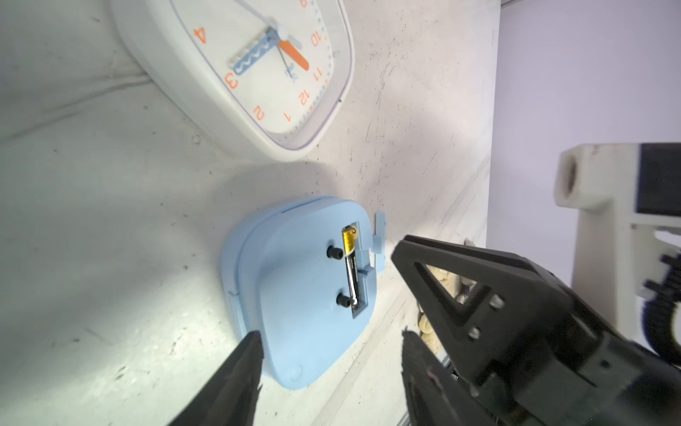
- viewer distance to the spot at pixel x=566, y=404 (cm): 10.2
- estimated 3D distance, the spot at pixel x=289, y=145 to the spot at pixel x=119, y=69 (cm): 7.2
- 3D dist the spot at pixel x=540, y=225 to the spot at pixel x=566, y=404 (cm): 61.2
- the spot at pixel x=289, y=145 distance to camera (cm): 11.8
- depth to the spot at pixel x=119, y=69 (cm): 9.6
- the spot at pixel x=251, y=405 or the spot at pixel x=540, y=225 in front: spot at pixel x=251, y=405
